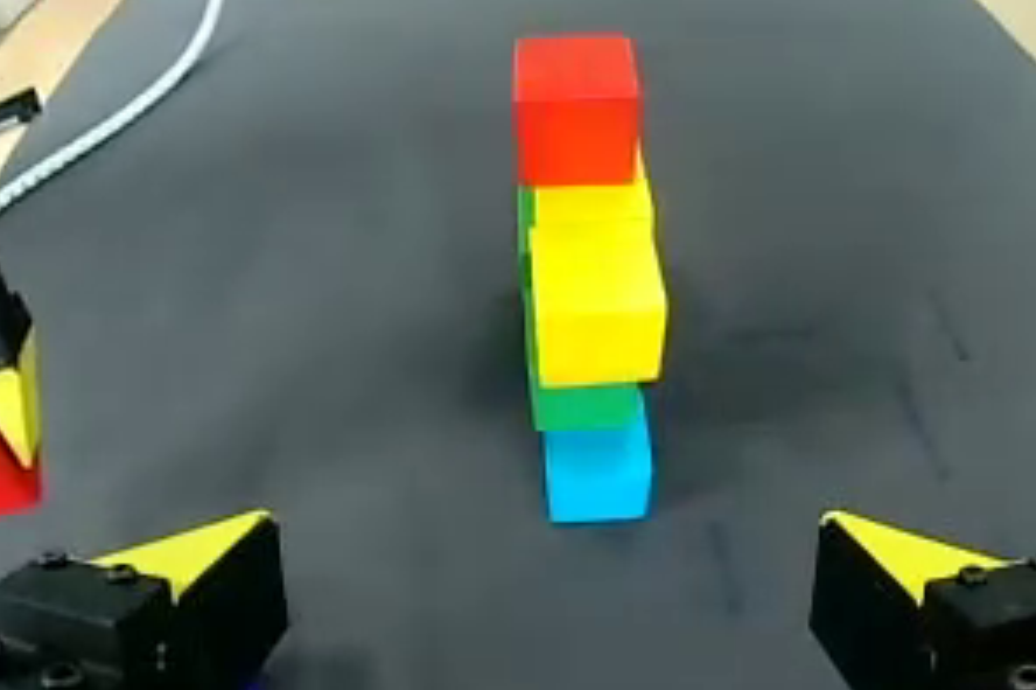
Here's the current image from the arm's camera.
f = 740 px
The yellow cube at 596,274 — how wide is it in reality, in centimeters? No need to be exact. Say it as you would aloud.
three centimetres

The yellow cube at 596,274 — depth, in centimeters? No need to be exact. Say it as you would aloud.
eighteen centimetres

